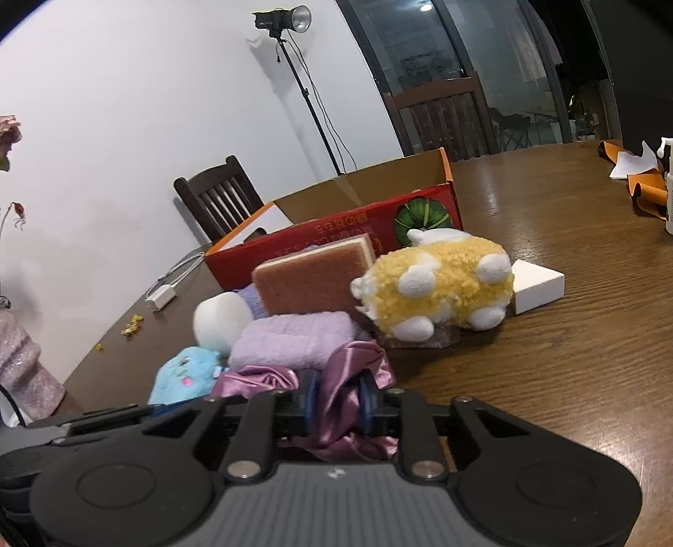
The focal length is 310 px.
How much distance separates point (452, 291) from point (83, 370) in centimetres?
69.1

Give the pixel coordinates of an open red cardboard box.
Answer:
[337, 236]

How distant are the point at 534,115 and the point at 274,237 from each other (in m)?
2.140

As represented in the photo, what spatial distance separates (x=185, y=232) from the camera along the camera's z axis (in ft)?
3.044

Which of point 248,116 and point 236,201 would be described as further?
point 248,116

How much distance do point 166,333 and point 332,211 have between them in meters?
0.346

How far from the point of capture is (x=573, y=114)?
6.358 ft

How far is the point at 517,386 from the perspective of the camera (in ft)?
0.497

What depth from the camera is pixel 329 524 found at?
0.042 m

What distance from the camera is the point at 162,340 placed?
0.411m

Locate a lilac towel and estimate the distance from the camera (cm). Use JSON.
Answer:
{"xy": [295, 341], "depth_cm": 21.0}

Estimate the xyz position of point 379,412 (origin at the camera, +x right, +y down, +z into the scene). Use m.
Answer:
(0.013, 0.034, 0.095)

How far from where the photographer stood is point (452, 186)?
0.260 metres

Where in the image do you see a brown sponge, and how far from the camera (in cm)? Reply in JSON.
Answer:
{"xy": [316, 282], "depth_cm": 23.0}

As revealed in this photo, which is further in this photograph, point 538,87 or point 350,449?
point 538,87

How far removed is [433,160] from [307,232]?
262 millimetres

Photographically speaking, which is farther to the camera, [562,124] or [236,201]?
[562,124]

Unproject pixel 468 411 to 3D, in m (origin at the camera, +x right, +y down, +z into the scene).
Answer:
(0.037, 0.030, 0.080)

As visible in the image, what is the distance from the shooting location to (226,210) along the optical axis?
1.055 metres

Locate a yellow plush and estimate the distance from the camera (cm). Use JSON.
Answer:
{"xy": [442, 286], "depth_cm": 17.2}

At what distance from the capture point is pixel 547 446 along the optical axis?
56 mm

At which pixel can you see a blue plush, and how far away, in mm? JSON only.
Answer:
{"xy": [189, 370], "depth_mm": 230}

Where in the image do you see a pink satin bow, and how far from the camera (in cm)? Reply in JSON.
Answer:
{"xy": [349, 370], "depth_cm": 12.4}
